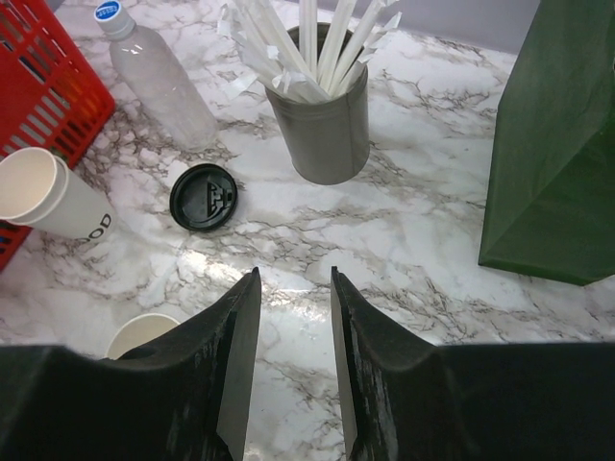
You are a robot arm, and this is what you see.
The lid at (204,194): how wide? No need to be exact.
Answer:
About 9 cm
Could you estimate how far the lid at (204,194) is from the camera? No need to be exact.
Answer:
About 50 cm
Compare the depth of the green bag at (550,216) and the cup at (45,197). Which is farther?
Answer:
The cup
